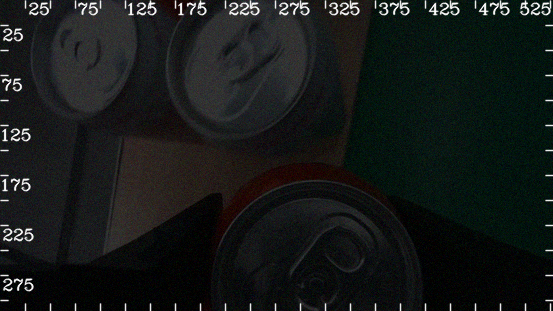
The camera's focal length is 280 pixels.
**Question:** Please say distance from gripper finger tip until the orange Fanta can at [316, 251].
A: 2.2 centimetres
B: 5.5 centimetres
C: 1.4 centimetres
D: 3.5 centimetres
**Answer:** D: 3.5 centimetres

